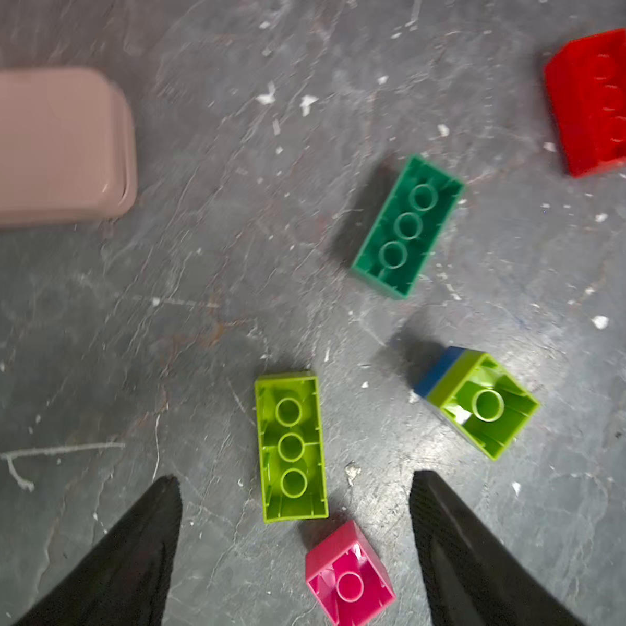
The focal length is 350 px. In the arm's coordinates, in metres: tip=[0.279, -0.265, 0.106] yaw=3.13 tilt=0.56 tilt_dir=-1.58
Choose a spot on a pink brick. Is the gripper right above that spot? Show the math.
Pink brick: pixel (351, 575)
Going straight down, the gripper lands at: (296, 424)
Error right in the image ~ 0.027 m
Error up in the image ~ -0.068 m
Image right, in the arm's axes = (cos(yaw), sin(yaw)) = (cos(3.13), sin(3.13)) = (-1.000, 0.012)
Image up, in the arm's axes = (-sin(yaw), cos(yaw)) = (-0.012, -1.000)
Move = error right * image right + error up * image up = 0.027 * (-1.000, 0.012) + (-0.068) * (-0.012, -1.000) = (-0.026, 0.068) m
Target = tip + move = (0.279, -0.265) + (-0.026, 0.068) = (0.253, -0.197) m
Distance to move = sqrt((-0.026)**2 + 0.068**2) = 0.073 m
Lined up (within 0.02 m)? 0.073 >= 0.02, so no
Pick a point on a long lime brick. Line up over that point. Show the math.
Long lime brick: pixel (291, 444)
Going straight down, the gripper lands at: (296, 424)
Error right in the image ~ -0.002 m
Error up in the image ~ -0.011 m
Image right, in the arm's axes = (cos(yaw), sin(yaw)) = (cos(3.13), sin(3.13)) = (-1.000, 0.012)
Image up, in the arm's axes = (-sin(yaw), cos(yaw)) = (-0.012, -1.000)
Move = error right * image right + error up * image up = -0.002 * (-1.000, 0.012) + (-0.011) * (-0.012, -1.000) = (0.002, 0.011) m
Target = tip + move = (0.279, -0.265) + (0.002, 0.011) = (0.281, -0.254) m
Distance to move = sqrt(0.002**2 + 0.011**2) = 0.011 m
Lined up before moving (within 0.02 m)? 0.011 < 0.02, so yes
